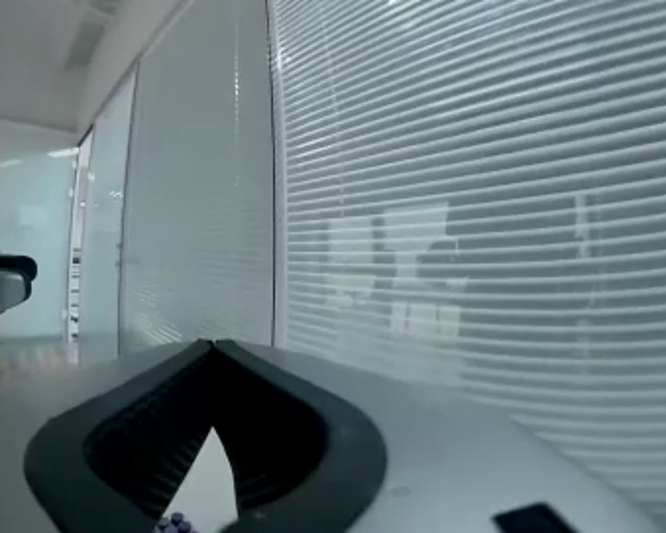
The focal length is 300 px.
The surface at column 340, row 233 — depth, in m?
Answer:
That's 0.587 m.
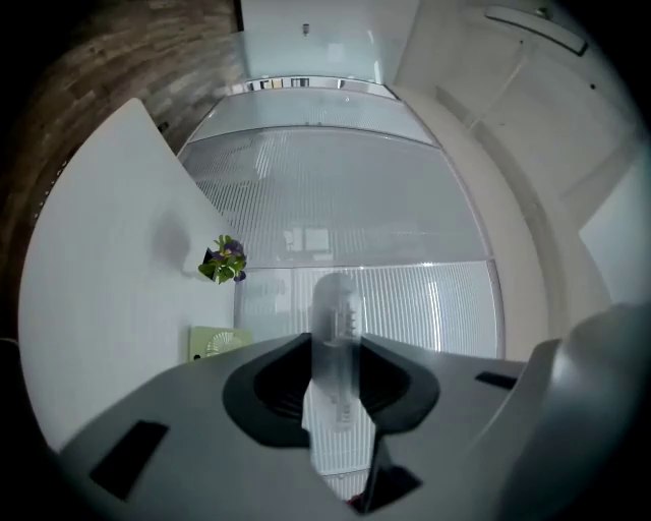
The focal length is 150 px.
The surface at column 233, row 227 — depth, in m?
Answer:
That's 0.627 m.
